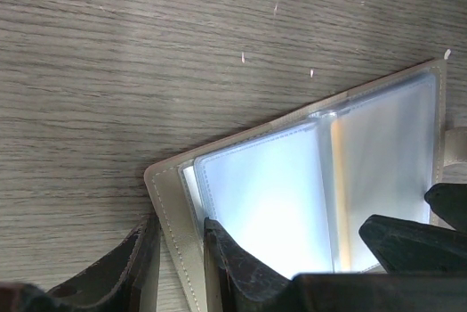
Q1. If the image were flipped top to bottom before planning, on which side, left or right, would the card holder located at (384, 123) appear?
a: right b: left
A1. a: right

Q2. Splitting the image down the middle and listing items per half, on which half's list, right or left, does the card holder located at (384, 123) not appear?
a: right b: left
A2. b: left

